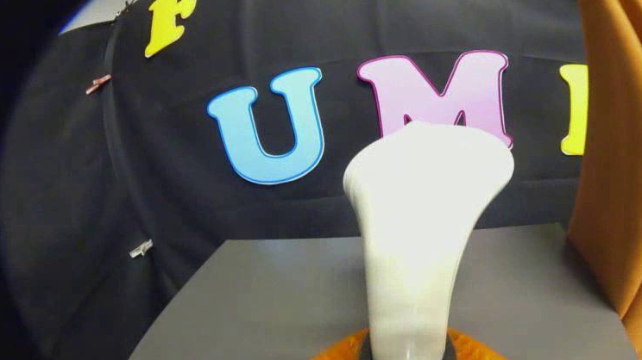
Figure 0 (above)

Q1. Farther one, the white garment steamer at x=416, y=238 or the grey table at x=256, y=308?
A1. grey table

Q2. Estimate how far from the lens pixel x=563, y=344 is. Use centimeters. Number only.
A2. 12.5

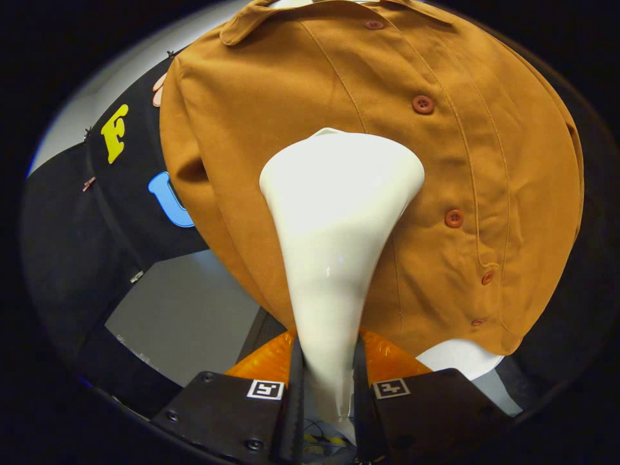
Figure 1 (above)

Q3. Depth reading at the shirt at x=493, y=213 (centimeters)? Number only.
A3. 11.5

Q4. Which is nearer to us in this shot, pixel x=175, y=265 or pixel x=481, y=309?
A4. pixel x=481, y=309

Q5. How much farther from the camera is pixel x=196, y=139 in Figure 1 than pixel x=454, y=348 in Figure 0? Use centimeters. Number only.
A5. 5.9

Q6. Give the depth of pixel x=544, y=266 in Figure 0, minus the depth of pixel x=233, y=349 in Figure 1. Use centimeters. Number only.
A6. 4.3

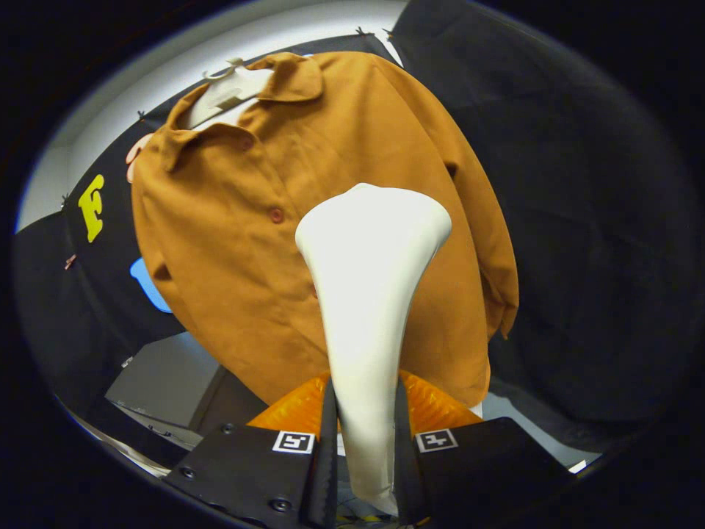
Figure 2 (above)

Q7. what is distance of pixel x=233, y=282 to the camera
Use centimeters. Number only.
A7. 25.6

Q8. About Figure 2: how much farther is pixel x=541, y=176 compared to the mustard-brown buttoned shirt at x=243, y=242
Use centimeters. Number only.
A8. 23.7

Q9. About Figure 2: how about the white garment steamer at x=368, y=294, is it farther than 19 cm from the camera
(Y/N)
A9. N

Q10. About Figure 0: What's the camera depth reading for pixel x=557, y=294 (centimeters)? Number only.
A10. 17.5

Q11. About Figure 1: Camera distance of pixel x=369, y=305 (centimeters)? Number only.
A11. 18.9

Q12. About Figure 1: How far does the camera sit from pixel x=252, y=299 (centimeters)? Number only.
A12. 23.2

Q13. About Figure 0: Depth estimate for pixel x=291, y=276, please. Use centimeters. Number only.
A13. 34.6

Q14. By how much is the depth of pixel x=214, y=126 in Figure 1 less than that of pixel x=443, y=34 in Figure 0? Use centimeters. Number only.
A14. 40.3

